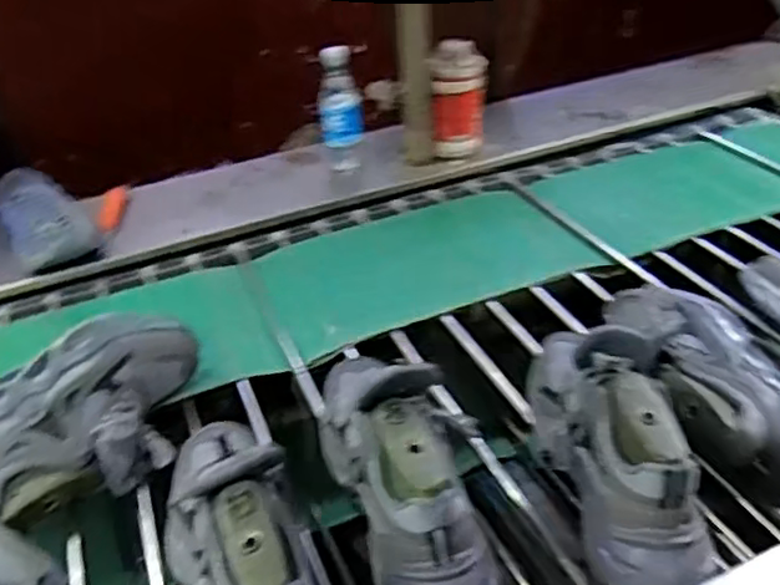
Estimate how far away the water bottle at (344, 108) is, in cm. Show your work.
Edge pixels: (335, 45), (345, 171)
True span ≈ 21.6 cm
Apparent span = sqrt((345 - 335)^2 + (171 - 45)^2) = 126 px
Focal length ≈ 770 px
Depth = focal length * true span / apparent span = 770 * 21.6 / 126 = 132.0 cm
